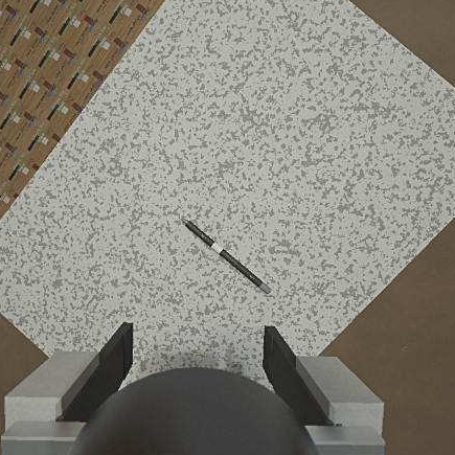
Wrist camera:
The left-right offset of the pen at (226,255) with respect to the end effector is 2.7 centimeters right.
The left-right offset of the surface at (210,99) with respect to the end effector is 1.1 centimeters right.
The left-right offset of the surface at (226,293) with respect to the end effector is 2.8 centimeters right.
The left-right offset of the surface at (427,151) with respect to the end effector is 22.1 centimeters right.
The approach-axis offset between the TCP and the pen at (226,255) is 14.8 centimeters.
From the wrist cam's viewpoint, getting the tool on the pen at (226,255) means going up.
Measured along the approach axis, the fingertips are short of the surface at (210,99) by 15.8 centimeters.
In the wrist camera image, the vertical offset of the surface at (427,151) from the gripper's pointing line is 13.3 centimeters up.
